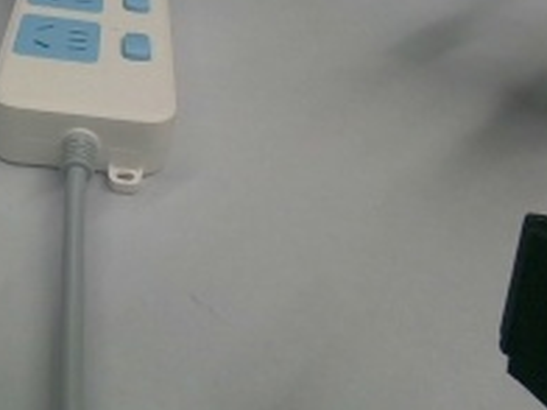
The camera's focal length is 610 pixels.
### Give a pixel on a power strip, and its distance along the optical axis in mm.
[79, 37], 245 mm

